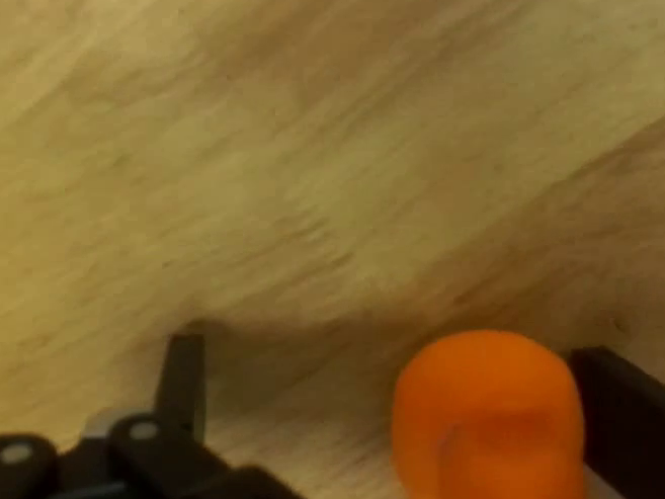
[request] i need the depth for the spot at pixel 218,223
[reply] 15.8 cm.
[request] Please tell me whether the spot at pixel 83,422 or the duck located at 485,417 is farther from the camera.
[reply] The spot at pixel 83,422.
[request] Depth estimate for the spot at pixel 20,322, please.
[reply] 16.6 cm.
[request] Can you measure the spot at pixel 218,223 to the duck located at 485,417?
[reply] 6.7 cm.
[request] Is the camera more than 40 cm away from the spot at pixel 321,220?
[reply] No.
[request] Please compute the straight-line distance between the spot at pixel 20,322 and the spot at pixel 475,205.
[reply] 10.5 cm.
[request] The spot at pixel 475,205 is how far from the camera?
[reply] 15.5 cm.
